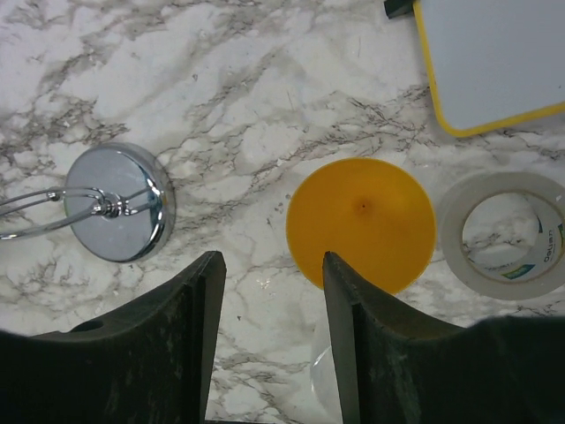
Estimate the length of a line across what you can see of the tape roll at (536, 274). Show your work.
Real span ≈ 10.7 cm
Edges: (500, 173), (500, 299)
Span in pixels = 299 - 173 = 126 px
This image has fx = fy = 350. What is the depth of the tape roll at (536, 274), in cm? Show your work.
Depth = focal length * real span / span in pixels = 350 * 10.7 / 126 = 29.7 cm
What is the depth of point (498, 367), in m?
0.031
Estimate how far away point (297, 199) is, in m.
0.202
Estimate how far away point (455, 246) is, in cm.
29.7
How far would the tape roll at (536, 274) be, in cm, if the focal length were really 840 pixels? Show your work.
Depth = focal length * real span / span in pixels = 840 * 10.7 / 126 = 71.3 cm
